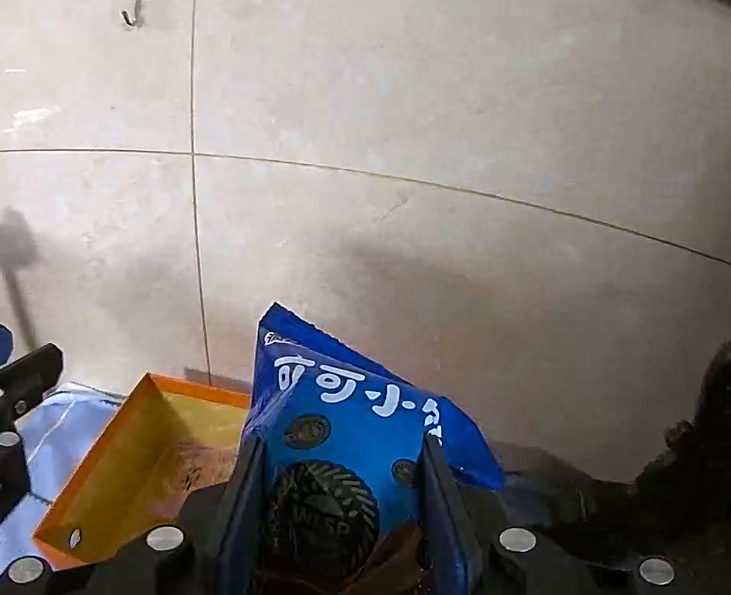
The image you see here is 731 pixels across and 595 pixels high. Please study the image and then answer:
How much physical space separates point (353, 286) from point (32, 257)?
0.384 meters

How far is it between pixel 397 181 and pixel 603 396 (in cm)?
27.0

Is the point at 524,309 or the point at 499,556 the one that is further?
the point at 524,309

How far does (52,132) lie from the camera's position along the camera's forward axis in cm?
37.9

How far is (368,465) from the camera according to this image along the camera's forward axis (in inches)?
4.23

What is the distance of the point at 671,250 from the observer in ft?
1.068

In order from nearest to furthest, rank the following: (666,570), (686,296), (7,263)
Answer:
1. (666,570)
2. (686,296)
3. (7,263)

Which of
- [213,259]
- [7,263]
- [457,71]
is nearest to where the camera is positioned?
[457,71]

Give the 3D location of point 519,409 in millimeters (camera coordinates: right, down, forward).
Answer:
(146, 104, 429)

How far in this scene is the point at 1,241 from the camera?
463 millimetres

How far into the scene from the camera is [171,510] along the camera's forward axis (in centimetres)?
40.0

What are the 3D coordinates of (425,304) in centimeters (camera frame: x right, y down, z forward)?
(4.9, 0.6, 39.6)

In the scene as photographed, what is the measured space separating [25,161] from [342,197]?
348 millimetres

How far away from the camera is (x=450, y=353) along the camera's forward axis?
1.359ft

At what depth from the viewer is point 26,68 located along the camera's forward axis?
0.347 m

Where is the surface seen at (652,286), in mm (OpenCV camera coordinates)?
(234, -12, 344)

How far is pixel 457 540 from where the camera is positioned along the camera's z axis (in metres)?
0.076

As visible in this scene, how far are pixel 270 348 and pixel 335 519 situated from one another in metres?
0.061

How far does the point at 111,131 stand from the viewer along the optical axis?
36.9cm

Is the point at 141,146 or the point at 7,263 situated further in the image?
the point at 7,263

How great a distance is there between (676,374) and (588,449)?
121 millimetres

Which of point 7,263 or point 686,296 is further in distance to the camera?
point 7,263

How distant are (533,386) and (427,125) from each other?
0.805 feet
